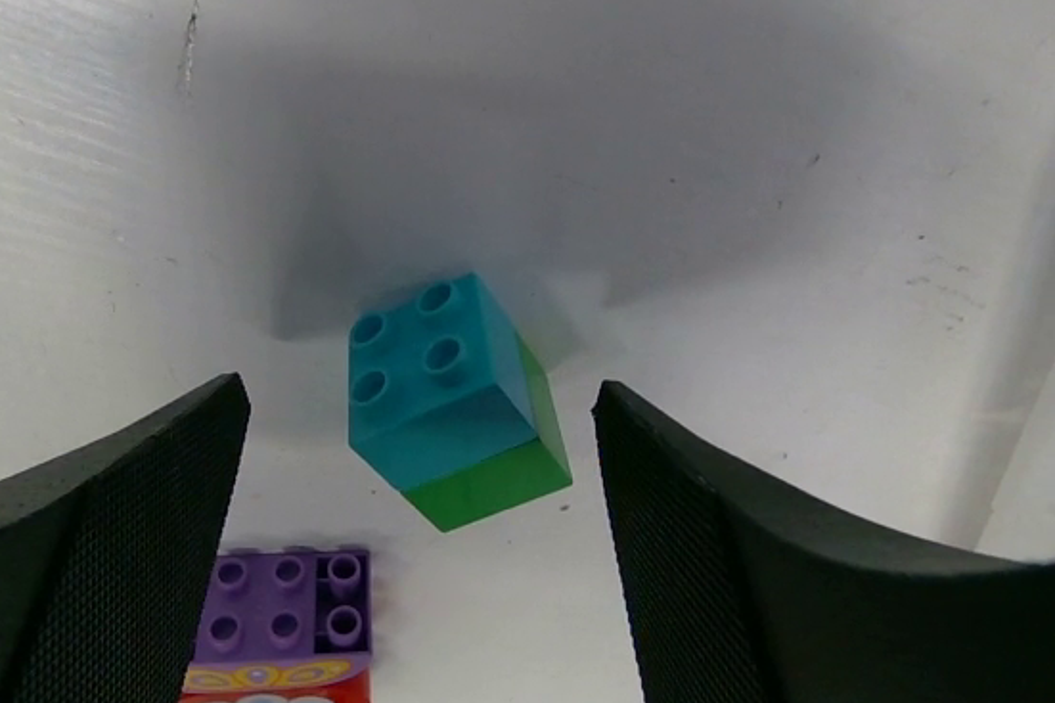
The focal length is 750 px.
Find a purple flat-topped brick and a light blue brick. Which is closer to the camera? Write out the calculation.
Purple flat-topped brick: pixel (278, 610), depth ≈ 20.7 cm
Light blue brick: pixel (439, 399), depth ≈ 13.4 cm
Depths: 13.4 < 20.7
Closer to the camera: light blue brick
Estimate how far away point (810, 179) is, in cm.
14.8
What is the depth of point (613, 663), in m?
0.299
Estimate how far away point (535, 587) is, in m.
0.250
